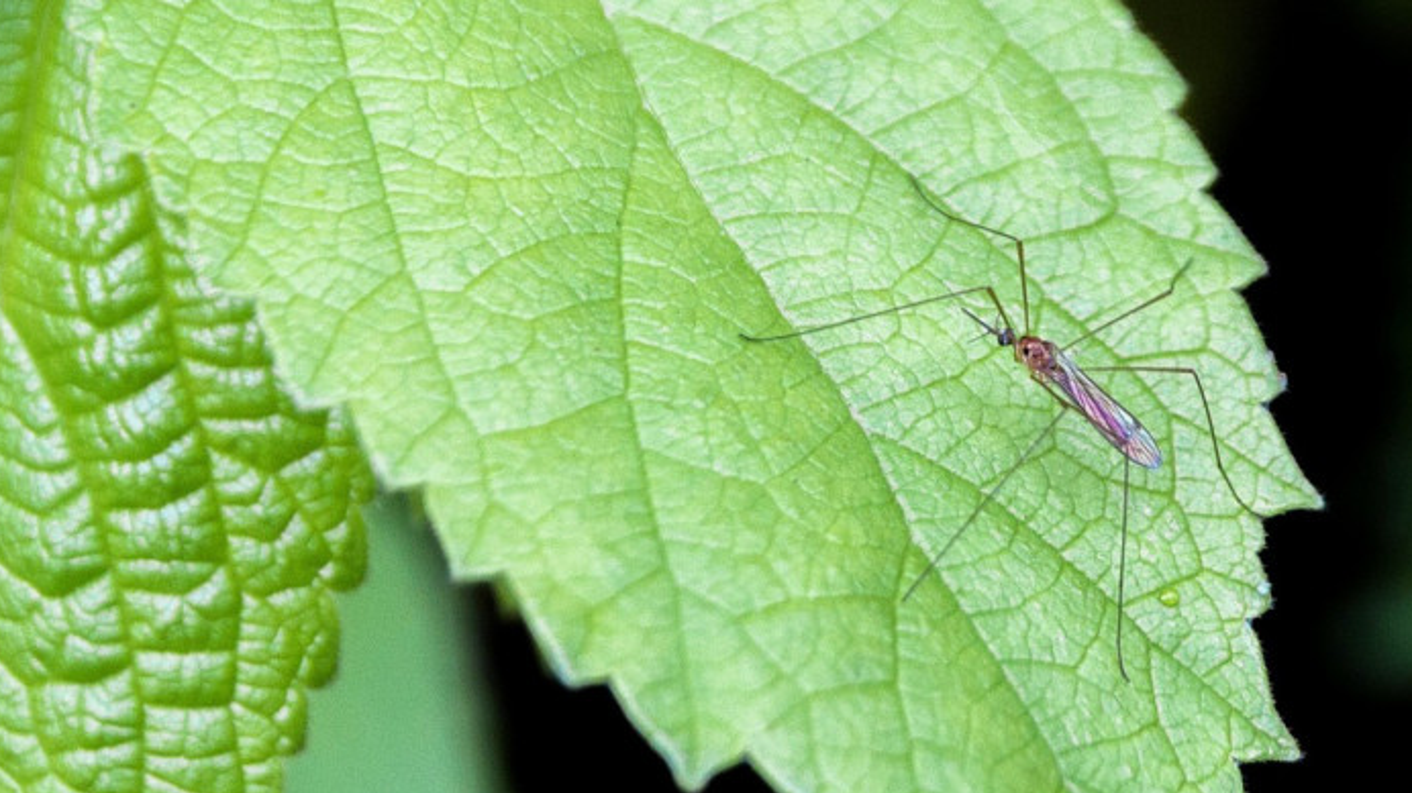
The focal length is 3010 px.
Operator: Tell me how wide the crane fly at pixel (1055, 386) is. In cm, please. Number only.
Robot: 2.5
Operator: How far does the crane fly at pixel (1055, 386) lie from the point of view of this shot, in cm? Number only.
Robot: 17.4
